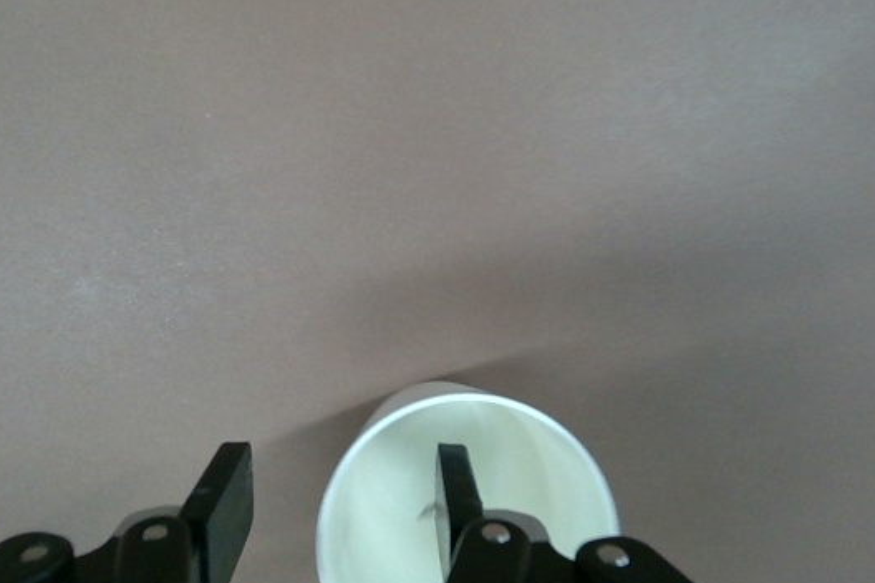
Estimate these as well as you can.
Does the cup @ x=393, y=517 lie on the left-hand or right-hand side of the gripper?
=> Right.
If the hand keeps moving straight where it points, how far until the fingertips are level with the cup @ x=393, y=517? A rough figure will do. Write numbers in words.
=> Three inches.
